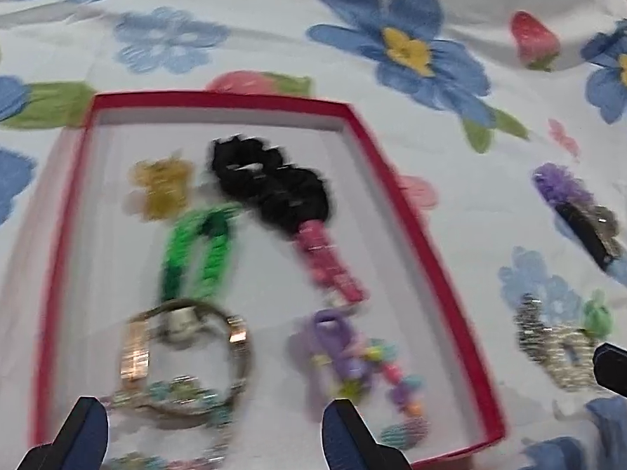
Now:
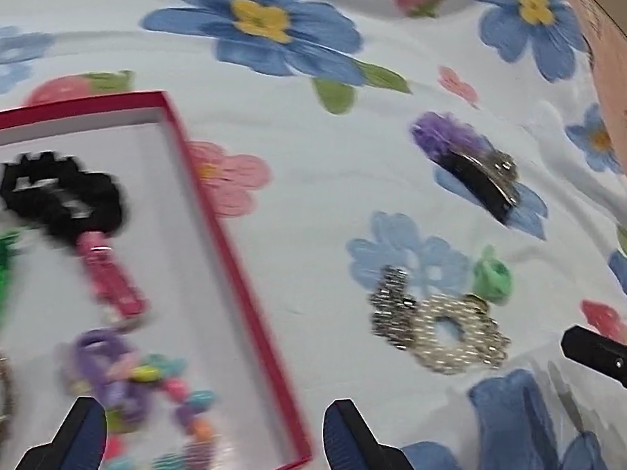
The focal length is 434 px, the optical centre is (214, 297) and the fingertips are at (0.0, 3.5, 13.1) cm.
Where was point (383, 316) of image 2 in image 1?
[525, 335]
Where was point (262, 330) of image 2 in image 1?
[468, 329]
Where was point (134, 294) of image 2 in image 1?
[353, 283]
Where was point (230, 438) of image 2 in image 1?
[433, 417]
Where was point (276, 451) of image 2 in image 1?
[465, 431]
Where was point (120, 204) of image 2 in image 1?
[327, 199]
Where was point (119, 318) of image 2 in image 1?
[343, 303]
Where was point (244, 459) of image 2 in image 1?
[444, 437]
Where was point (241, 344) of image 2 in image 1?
[438, 339]
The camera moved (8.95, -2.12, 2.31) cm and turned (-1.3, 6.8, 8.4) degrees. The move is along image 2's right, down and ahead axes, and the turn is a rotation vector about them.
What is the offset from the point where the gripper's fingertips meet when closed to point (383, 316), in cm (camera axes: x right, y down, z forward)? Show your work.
In image 1: (525, 335)
Lens distortion: too large to triangulate
Depth ≈ 25.5 cm
Right of the camera ≈ 10.5 cm
Down from the camera ≈ 1.2 cm
Offset = (right, down, depth) - fingertips = (10.5, 1.2, 25.5) - (0.0, 3.5, 13.1) = (10.5, -2.3, 12.4) cm
Between the fingers? no
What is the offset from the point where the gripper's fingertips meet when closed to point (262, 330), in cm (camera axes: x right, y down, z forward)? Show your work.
In image 1: (468, 329)
Lens distortion: too large to triangulate
Depth ≈ 19.8 cm
Right of the camera = (x - centre x) × depth / focal length = (262 - 214) × 19.8 / 434 = 2.2 cm
Down from the camera = (y - centre y) × depth / focal length = (330 - 297) × 19.8 / 434 = 1.5 cm
Offset = (right, down, depth) - fingertips = (2.2, 1.5, 19.8) - (0.0, 3.5, 13.1) = (2.2, -2.0, 6.7) cm
Between the fingers? no
